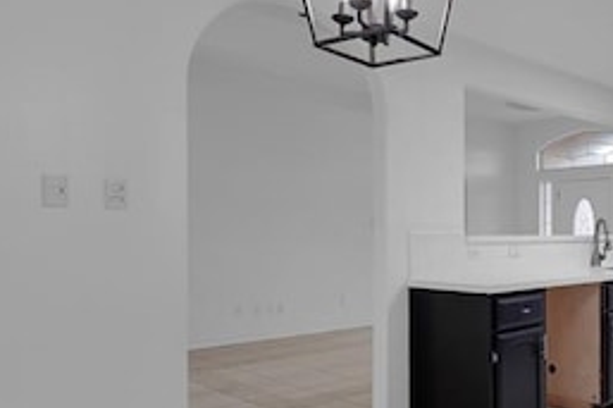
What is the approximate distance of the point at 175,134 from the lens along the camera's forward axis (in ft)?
9.91

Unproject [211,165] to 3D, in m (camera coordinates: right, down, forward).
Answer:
(-0.84, -0.37, 6.95)

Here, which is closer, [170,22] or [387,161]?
[170,22]

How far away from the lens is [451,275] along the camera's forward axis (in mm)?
3915

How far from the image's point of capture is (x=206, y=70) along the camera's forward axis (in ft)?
22.3

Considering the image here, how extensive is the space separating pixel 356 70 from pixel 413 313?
9.66 ft

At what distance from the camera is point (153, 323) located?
9.64ft

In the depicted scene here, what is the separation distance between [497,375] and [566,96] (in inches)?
102

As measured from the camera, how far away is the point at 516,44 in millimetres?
4129

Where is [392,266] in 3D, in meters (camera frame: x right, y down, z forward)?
(0.50, 0.35, 3.66)

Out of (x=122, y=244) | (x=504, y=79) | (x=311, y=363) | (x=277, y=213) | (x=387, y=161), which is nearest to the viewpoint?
(x=122, y=244)

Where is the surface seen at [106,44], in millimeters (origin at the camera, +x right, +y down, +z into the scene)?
(-722, -617, 2869)

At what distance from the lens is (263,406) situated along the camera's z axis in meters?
4.66

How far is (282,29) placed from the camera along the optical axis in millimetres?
5349

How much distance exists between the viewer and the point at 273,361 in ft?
20.4

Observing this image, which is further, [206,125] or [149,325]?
[206,125]

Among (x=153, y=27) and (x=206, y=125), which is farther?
(x=206, y=125)

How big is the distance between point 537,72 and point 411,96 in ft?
4.59

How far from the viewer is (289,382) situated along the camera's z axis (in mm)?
5325

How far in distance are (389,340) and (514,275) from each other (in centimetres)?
123

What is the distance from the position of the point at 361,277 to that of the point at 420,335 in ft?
14.2

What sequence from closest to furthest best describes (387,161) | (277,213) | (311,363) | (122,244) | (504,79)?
(122,244) → (387,161) → (504,79) → (311,363) → (277,213)

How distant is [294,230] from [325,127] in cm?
125
